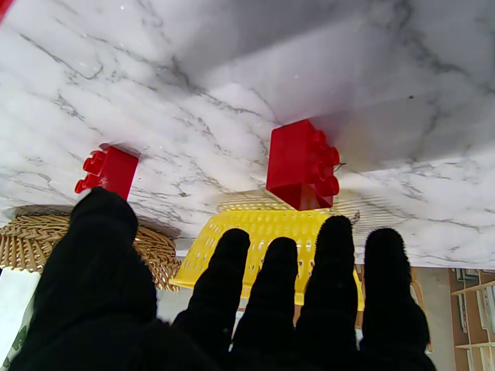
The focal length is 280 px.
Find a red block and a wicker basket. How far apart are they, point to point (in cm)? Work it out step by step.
Red block: at (303, 158), depth ≈ 12.1 cm
Wicker basket: at (21, 242), depth ≈ 32.6 cm
Offset across the image ≈ 30.0 cm
Depth offset = 32.6 - 12.1 = 20.5 cm
Distance = sqrt(offset across the image^2 + depth offset^2) = sqrt(30.0^2 + 20.5^2) = 36.3 cm
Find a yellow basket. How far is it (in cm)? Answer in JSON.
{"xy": [269, 224], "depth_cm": 21.9}
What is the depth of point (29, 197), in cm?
30.5
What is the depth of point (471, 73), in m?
0.10
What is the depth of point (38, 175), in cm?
23.9
